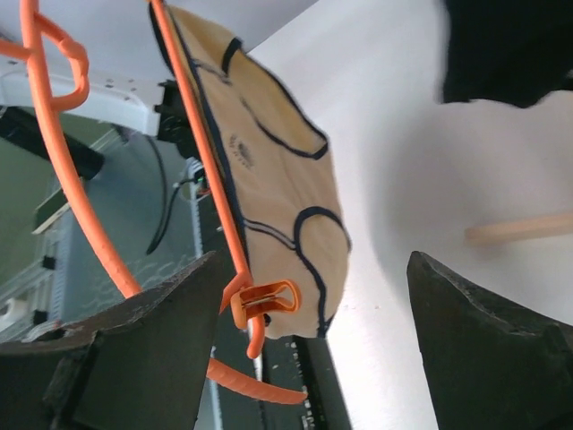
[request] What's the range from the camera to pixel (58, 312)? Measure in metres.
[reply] approximately 0.757 m
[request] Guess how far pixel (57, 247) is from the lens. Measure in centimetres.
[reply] approximately 86.9 cm
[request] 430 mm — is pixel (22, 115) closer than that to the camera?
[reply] no
